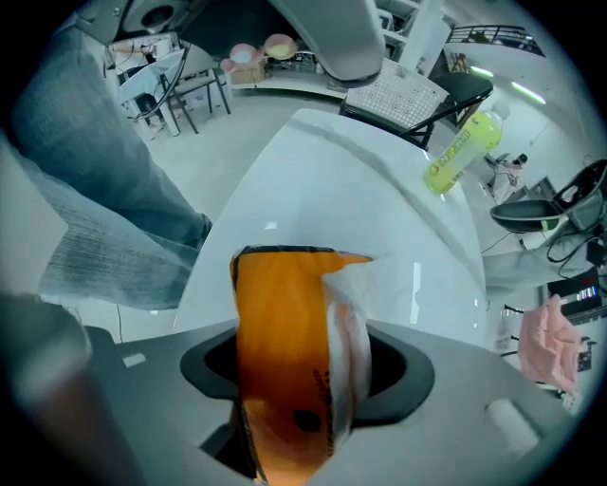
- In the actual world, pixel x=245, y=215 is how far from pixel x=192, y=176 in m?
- 1.009 metres.
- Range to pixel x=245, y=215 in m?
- 0.169 metres.
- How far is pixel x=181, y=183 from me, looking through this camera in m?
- 0.741 metres.
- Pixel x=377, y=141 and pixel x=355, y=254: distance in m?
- 0.294 metres.
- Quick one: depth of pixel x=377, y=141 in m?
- 0.266 metres.
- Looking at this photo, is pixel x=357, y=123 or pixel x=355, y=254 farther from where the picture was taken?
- Pixel x=357, y=123.
